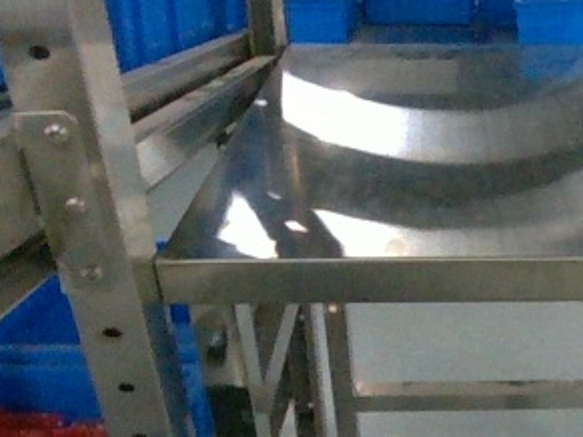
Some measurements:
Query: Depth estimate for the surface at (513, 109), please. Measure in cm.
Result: around 86.3 cm
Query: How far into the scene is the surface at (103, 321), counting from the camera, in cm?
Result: around 58.2 cm
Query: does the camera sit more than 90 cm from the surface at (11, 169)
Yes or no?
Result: no
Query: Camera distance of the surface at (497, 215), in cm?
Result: around 62.7 cm
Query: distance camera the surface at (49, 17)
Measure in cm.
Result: around 49.6 cm
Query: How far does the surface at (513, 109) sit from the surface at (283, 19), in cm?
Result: around 40.6 cm
